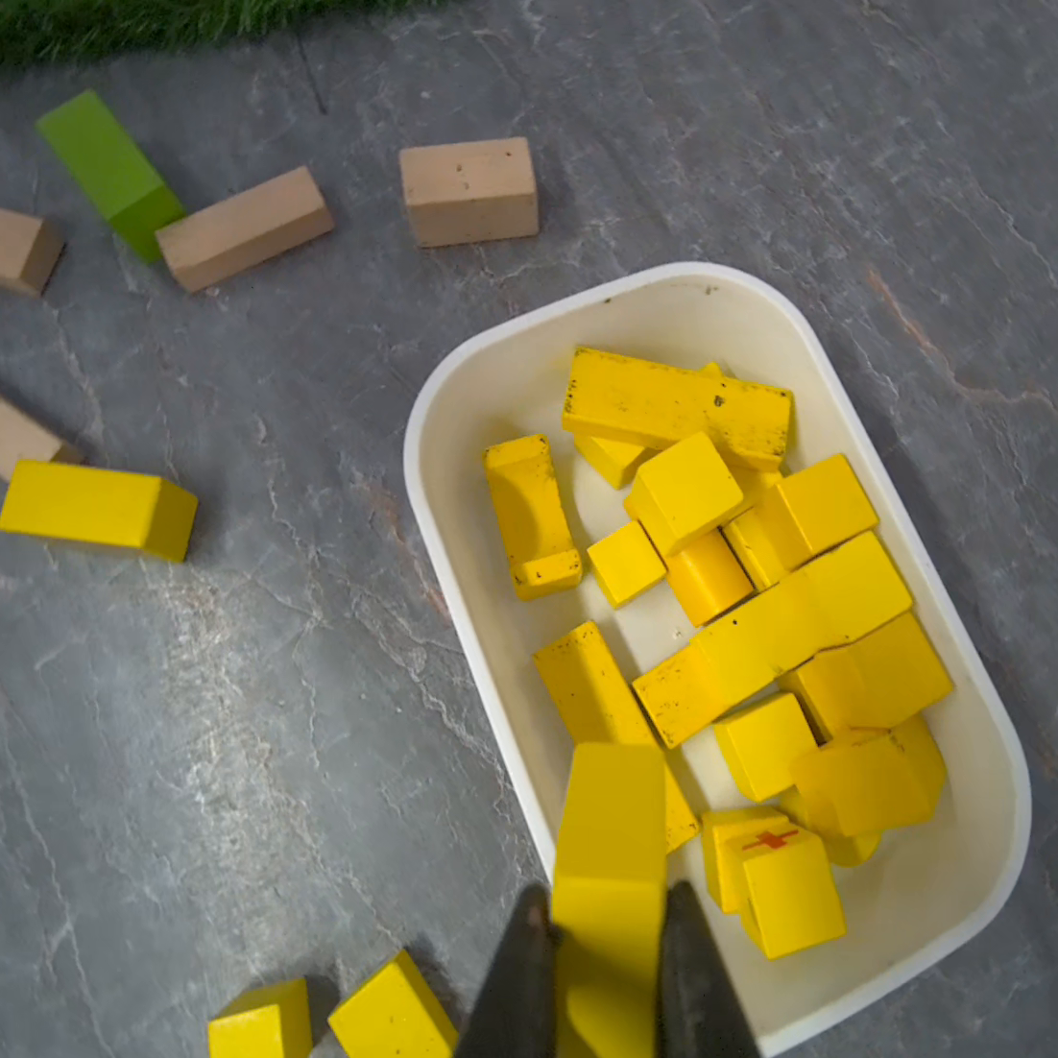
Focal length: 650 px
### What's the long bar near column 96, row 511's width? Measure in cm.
2.9 cm

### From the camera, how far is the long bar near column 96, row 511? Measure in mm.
258 mm

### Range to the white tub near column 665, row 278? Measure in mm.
249 mm

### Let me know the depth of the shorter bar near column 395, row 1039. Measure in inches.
9.4 in

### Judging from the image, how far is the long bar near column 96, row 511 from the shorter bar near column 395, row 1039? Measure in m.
0.222 m

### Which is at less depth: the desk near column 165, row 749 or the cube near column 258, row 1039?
The cube

